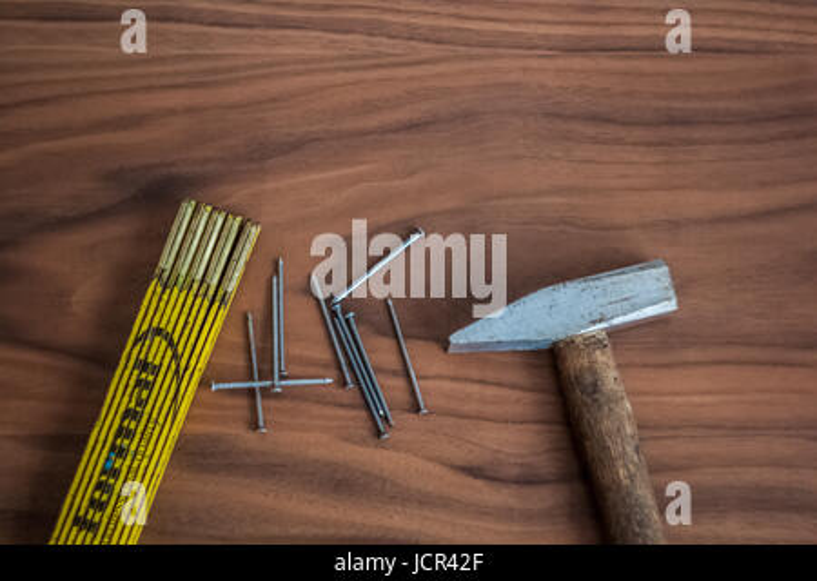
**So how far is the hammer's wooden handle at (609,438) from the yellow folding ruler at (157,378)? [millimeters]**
about 185 millimeters

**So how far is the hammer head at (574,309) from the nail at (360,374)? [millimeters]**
about 94 millimeters

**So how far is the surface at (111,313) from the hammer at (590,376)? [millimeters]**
about 203 millimeters

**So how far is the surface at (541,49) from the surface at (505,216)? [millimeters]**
about 83 millimeters

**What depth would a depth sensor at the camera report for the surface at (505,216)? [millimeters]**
about 479 millimeters

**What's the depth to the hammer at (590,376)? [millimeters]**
about 444 millimeters

